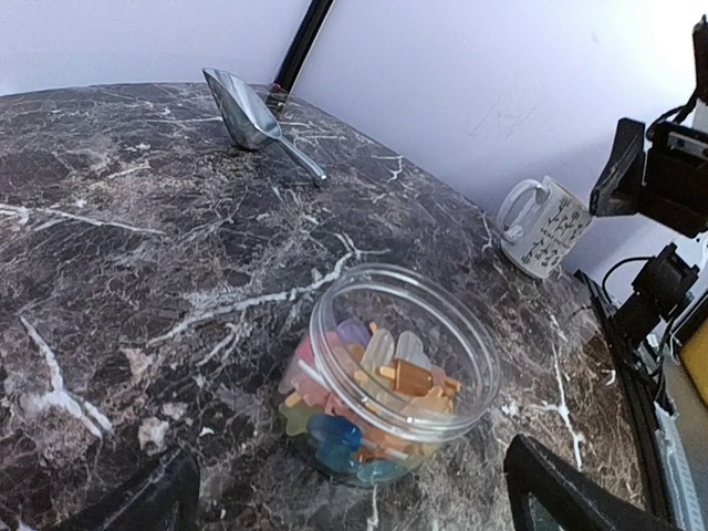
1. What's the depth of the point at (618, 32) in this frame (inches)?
18.2 in
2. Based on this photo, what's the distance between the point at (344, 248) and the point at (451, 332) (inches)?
5.6 in
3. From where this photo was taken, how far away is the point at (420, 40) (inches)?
24.6 in
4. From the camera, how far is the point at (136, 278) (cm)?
18.2 cm
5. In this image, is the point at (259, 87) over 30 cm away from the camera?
yes
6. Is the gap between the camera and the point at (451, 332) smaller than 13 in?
yes
